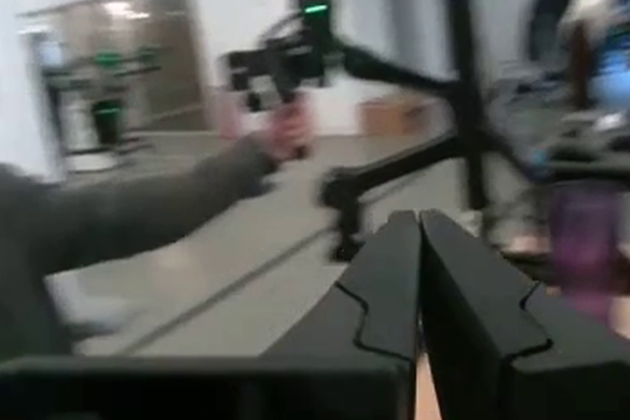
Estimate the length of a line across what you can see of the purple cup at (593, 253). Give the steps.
Actual span ≈ 6.2 cm
Edge pixels: (553, 253), (618, 253)
Apparent span = 618 - 553 = 65 px
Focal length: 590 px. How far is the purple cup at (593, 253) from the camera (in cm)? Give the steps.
Depth = focal length * actual span / apparent span = 590 * 6.2 / 65 = 56.3 cm
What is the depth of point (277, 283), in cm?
308.1
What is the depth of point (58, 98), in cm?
507.6
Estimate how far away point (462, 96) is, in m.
0.844
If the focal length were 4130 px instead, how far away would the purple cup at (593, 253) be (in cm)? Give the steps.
Depth = focal length * actual span / apparent span = 4130 * 6.2 / 65 = 393.9 cm
